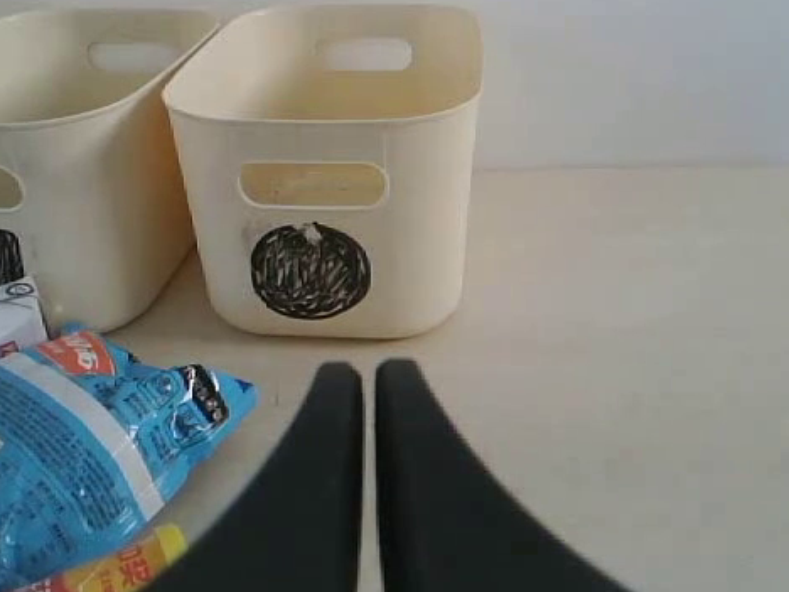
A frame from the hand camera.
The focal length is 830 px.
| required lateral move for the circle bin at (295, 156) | left |
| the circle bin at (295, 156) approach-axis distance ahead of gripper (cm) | 30.2 |
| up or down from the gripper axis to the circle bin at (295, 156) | down |
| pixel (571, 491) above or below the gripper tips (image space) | below |
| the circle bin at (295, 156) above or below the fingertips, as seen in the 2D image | above |
